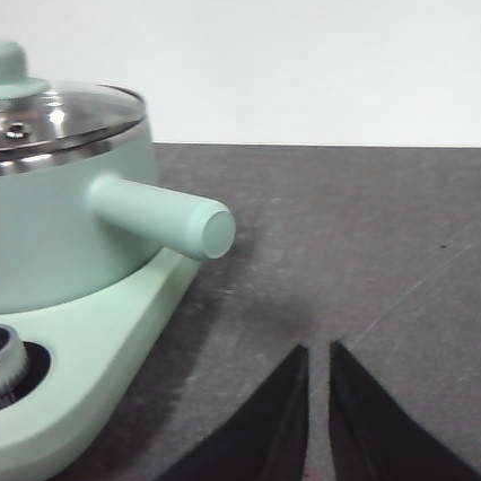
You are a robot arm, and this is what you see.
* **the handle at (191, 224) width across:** 1 inch
